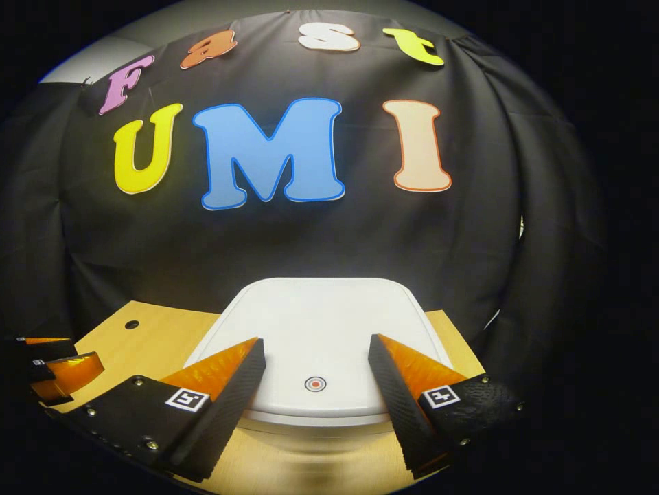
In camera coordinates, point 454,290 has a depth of 61.1 centimeters.
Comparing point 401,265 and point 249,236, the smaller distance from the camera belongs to point 249,236.
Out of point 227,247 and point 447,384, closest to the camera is point 447,384.
